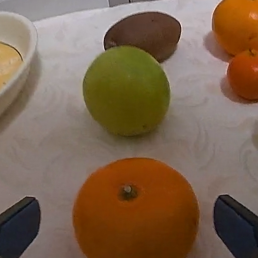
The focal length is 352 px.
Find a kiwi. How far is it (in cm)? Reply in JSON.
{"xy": [142, 34], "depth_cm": 26.5}
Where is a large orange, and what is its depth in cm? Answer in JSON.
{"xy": [134, 217], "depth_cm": 13.9}
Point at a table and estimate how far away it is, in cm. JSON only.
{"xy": [48, 153], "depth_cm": 22.8}
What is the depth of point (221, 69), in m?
0.270
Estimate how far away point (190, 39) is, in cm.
30.7
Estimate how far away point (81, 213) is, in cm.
14.9
